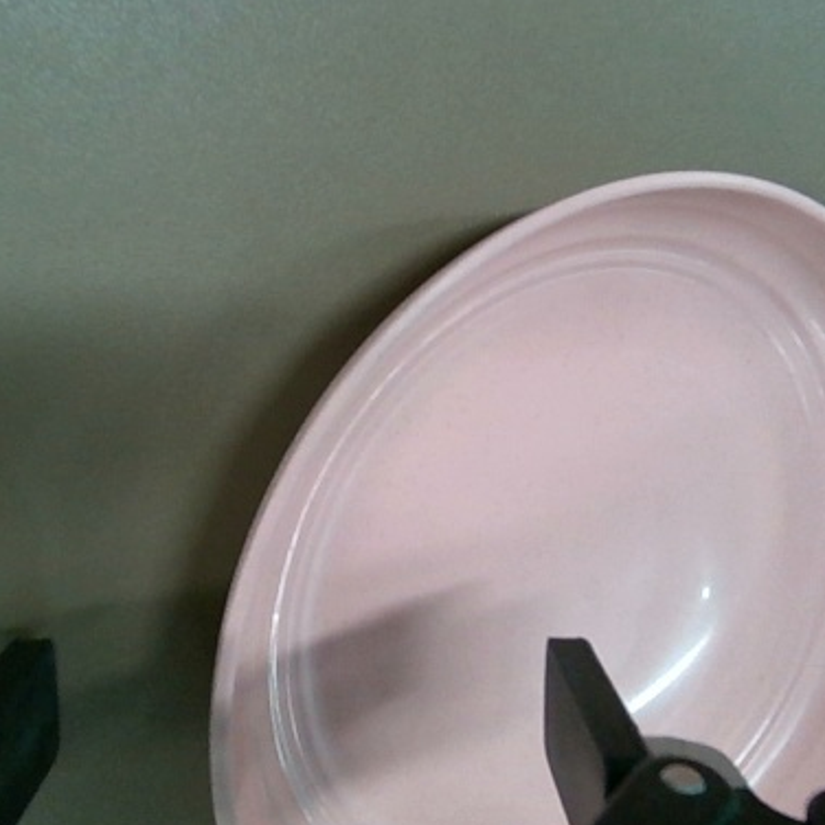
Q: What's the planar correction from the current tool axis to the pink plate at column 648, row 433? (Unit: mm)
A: Move the gripper 79 mm right and 37 mm up.
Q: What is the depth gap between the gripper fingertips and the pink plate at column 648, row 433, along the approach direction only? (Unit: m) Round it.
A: It's 0.04 m.
